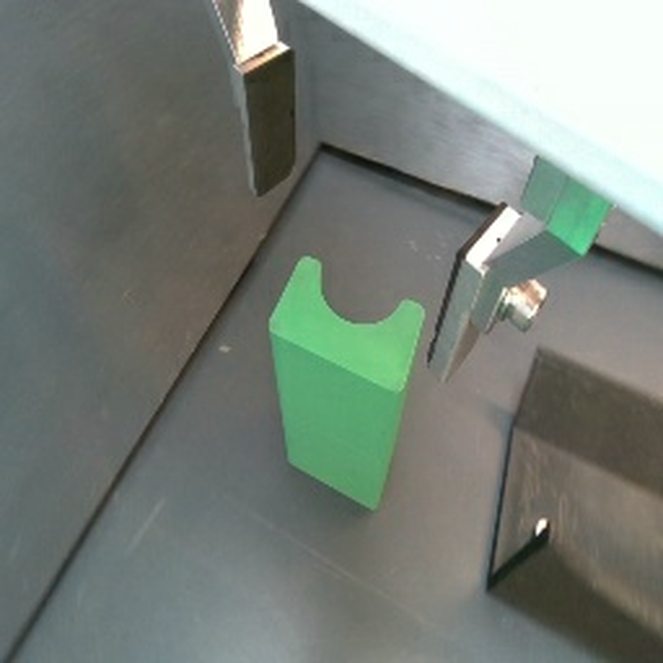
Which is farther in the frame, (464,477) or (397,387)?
(464,477)

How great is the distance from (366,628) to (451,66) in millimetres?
202

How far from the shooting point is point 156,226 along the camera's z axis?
265 millimetres

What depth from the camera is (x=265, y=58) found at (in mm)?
139

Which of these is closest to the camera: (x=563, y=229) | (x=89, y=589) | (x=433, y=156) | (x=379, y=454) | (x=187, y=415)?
(x=563, y=229)

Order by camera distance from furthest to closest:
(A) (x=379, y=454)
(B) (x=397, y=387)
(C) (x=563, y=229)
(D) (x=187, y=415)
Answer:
(D) (x=187, y=415) > (A) (x=379, y=454) > (B) (x=397, y=387) > (C) (x=563, y=229)

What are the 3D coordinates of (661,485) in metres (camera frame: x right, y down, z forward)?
(0.193, 0.065, 0.230)

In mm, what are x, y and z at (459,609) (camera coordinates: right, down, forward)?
(72, 109, 212)

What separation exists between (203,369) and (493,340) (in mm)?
205

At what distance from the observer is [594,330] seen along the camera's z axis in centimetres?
29.3

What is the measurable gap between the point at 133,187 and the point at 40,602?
18.3cm

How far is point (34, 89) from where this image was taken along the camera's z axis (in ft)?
0.738

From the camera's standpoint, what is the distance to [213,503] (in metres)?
0.238

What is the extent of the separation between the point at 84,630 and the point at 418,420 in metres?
0.206

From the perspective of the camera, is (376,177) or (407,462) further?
(376,177)

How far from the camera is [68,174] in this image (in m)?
0.232

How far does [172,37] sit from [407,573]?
0.304m

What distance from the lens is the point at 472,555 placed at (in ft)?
0.736

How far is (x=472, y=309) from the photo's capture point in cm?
11.4

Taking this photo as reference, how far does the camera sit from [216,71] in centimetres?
30.7

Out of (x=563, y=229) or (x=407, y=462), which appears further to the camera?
(x=407, y=462)

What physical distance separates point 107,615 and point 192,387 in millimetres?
107

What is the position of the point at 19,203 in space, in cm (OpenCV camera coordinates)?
(-16.3, -5.3, 21.5)
